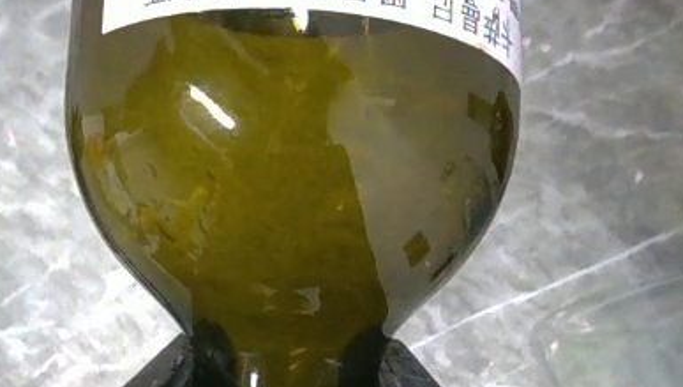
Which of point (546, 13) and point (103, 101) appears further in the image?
point (546, 13)

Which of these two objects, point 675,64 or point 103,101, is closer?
point 103,101

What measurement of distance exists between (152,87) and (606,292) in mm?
342

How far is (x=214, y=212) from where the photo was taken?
0.107 metres

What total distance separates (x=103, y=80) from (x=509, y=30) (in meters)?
0.061

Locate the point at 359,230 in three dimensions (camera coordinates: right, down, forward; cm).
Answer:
(0.2, 0.5, 10.9)

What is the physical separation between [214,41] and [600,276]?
342 millimetres

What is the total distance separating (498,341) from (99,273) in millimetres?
217

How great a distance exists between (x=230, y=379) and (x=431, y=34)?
0.059 m

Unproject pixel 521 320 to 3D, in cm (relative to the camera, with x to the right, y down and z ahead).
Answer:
(9.4, 6.7, 39.9)

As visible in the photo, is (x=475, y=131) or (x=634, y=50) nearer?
(x=475, y=131)

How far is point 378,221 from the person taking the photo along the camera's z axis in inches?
4.29

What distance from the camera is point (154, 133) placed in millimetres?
107

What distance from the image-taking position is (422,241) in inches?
4.49

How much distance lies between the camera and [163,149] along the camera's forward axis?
10.7 cm

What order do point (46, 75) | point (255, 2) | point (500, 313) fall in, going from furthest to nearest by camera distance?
1. point (46, 75)
2. point (500, 313)
3. point (255, 2)

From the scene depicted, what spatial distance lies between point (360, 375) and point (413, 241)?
0.96 inches

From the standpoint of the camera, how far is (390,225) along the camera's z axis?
0.110 metres

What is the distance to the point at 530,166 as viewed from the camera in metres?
0.413

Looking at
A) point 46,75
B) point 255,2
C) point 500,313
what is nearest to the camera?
point 255,2

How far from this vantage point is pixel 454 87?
0.109 meters

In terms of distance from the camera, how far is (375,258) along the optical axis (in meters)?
0.111

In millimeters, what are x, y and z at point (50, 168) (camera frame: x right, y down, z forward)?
(-162, -13, 424)
